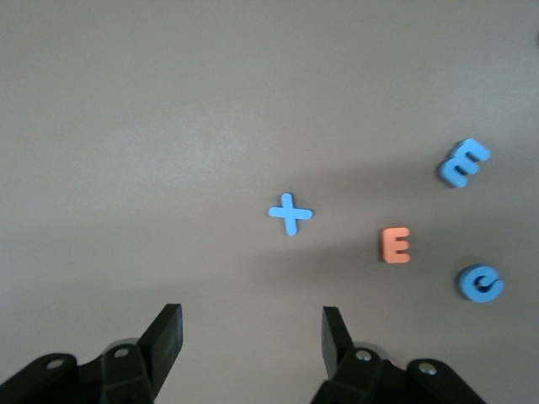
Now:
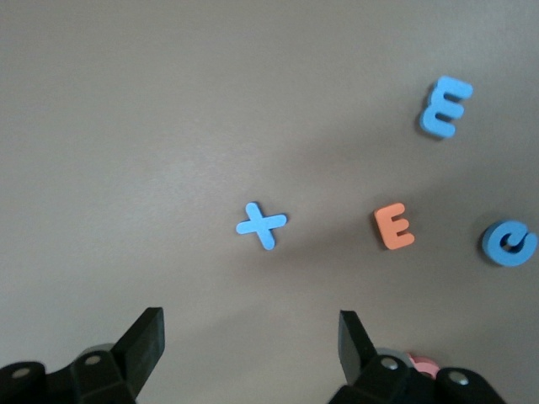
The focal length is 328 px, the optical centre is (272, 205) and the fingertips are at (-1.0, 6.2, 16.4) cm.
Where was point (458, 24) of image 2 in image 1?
[494, 101]
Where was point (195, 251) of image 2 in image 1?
[228, 219]
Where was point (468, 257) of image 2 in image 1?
[447, 286]
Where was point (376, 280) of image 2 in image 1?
[368, 285]
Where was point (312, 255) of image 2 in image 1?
[324, 250]
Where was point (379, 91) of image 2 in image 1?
[416, 134]
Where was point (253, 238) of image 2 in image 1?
[280, 222]
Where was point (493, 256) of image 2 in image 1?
[466, 290]
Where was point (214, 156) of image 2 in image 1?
[267, 147]
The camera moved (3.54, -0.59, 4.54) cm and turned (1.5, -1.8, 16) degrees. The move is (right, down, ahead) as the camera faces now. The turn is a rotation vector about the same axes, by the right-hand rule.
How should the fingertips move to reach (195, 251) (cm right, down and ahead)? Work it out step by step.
Match in image 1: (228, 219)
Lens distortion: small
Corrected for the turn = (228, 219) rotated by (-1.5, 1.8, -16) degrees = (245, 238)
Disparity in x = 245 - 195 = 50 px
Pixels from centre = 245 - 272 = -27 px
Depth = (focal length × move right - pixels from centre × move ahead) / disparity = (328 × 3.54 - (-27) × 4.54) / 50 = (1161.12 - (-122.58)) / 50 = 1283.7 / 50 = 25.7 cm
Right of the camera = (x - centre x) × depth / focal length = (195 - 272) × 25.7 / 328 = -6.0 cm
Down from the camera = (y - centre y) × depth / focal length = (251 - 205) × 25.7 / 328 = 3.6 cm
Offset = (right, down, depth) - fingertips = (-6.0, 3.6, 25.7) - (-1.0, 6.2, 16.4) = (-5.0, -2.6, 9.3) cm
Between the fingers? no
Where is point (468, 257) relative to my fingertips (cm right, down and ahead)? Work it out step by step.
Match in image 1: (447, 286)
Lens distortion: small, but there's too little parallax to triangulate reliably
Depth by eye ≈ 24.0 cm
Right of the camera ≈ 14.6 cm
Down from the camera ≈ 3.9 cm
Offset = (right, down, depth) - fingertips = (14.6, 3.9, 24.0) - (-1.0, 6.2, 16.4) = (15.6, -2.3, 7.6) cm
Between the fingers? no
